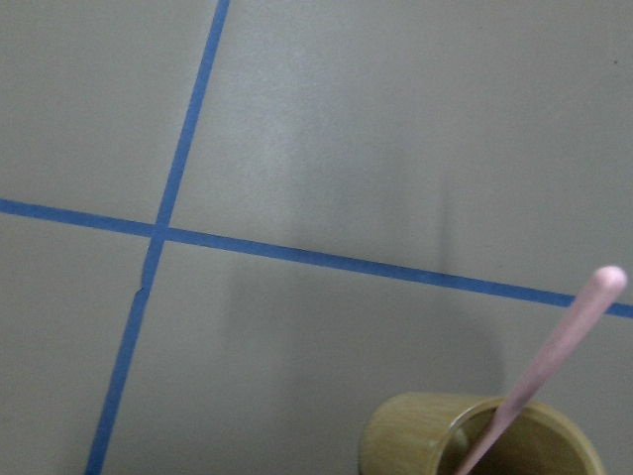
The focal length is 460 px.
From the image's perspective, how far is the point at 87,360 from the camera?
0.307 meters

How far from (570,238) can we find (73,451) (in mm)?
393

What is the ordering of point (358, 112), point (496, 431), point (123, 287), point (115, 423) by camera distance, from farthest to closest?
point (358, 112) → point (123, 287) → point (115, 423) → point (496, 431)

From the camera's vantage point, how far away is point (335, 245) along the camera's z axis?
349mm

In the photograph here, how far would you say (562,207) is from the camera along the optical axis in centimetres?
37.9

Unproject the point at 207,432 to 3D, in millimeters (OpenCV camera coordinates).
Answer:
(-72, 129, 302)

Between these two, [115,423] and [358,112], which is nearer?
[115,423]

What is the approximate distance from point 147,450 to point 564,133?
1.350ft

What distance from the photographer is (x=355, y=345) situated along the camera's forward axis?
32.9 centimetres

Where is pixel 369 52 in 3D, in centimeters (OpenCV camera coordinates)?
(4.6, -16.4, 40.4)

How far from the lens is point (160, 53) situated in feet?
1.255

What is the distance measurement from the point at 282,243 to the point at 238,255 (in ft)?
0.112

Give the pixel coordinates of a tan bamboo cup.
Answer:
(415, 441)

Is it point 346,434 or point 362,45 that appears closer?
point 346,434

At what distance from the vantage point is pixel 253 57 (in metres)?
0.390

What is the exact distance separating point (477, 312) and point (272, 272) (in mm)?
157

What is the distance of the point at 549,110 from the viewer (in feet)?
1.330

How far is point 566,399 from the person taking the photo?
33.3 cm
